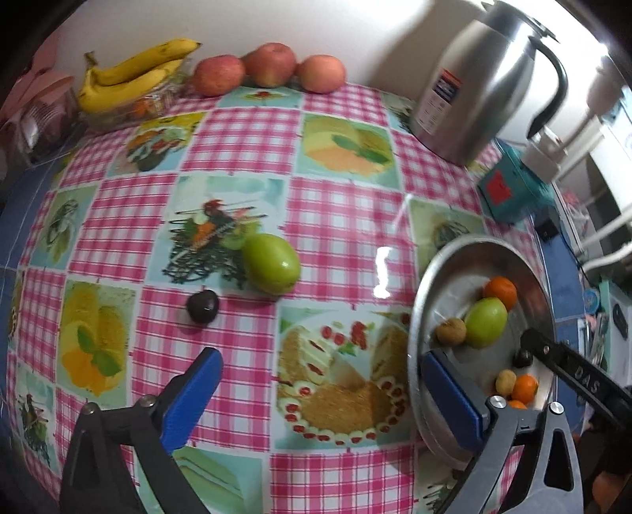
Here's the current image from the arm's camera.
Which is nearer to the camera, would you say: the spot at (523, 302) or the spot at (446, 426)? spot at (446, 426)
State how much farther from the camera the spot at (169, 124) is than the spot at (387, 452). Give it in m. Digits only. 0.073
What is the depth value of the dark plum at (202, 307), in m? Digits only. 0.161
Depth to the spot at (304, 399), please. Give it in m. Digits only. 0.169
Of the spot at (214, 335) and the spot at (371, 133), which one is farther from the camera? spot at (371, 133)
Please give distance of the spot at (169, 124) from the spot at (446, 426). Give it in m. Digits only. 0.478
